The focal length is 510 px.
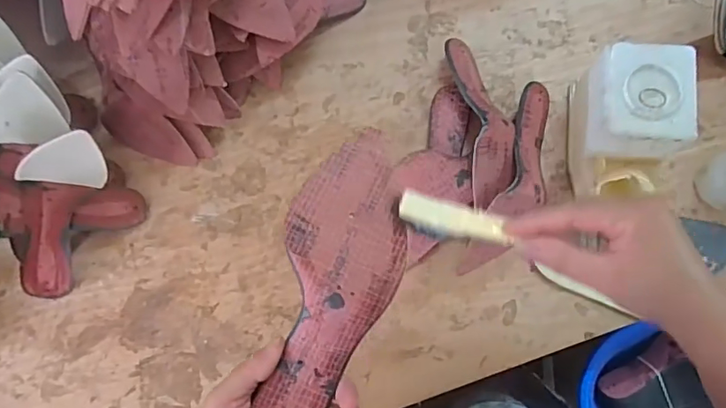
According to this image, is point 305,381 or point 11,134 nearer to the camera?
point 305,381

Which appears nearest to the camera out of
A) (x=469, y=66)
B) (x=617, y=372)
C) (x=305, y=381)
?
(x=305, y=381)

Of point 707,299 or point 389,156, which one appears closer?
point 707,299

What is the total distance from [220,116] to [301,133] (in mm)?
106

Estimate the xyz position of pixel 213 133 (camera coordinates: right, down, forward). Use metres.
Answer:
(-0.204, -0.096, 0.724)

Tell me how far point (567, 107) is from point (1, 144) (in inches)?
28.43

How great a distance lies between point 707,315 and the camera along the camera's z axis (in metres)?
0.292

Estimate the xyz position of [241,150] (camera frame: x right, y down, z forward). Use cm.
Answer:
(-16.5, -7.3, 71.5)

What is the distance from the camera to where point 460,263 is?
646 mm

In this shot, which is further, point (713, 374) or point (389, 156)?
point (389, 156)

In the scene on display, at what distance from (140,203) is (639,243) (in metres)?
0.620

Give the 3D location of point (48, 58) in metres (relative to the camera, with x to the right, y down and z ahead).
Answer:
(-0.434, -0.200, 0.745)

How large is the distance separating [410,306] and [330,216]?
1.093ft

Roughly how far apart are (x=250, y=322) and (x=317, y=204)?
36.4cm

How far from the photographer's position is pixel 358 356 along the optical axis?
633 millimetres

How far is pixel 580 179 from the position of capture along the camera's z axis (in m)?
0.638

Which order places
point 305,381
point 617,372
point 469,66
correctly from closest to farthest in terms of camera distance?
point 305,381
point 469,66
point 617,372

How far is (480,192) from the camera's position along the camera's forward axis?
614 millimetres

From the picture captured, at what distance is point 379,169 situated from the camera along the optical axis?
37.3cm

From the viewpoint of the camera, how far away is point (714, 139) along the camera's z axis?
648mm

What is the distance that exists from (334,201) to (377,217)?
0.032 meters

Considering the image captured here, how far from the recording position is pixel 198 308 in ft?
2.200

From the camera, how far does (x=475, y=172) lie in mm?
605
